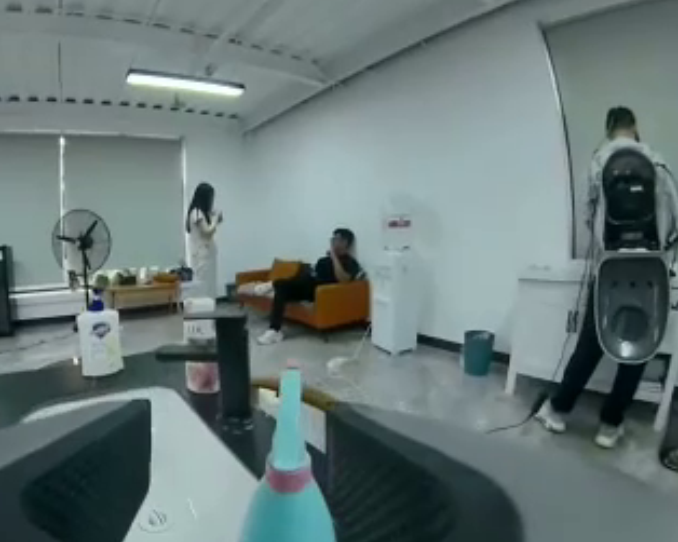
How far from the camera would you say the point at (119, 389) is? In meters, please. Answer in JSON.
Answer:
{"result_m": 0.510}
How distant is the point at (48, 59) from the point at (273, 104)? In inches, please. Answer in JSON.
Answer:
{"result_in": 106.8}
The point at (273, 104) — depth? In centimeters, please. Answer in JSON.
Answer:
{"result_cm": 389.4}
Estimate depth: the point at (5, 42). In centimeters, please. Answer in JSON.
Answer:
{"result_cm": 137.4}
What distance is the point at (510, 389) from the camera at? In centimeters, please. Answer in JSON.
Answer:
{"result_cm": 207.4}
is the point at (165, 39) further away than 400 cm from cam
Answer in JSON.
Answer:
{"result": false}
